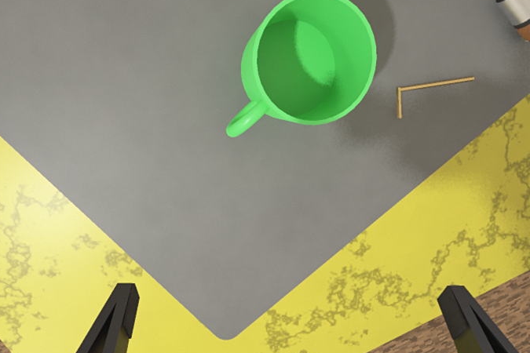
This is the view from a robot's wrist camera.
the battery seen at (517, 9) horizontal side vs hand ... right
the mug seen at (307, 62) lateral side relative to the gripper ... right
fingertips to the mug seen at (307, 62) along approach axis (cm) ... 26.5
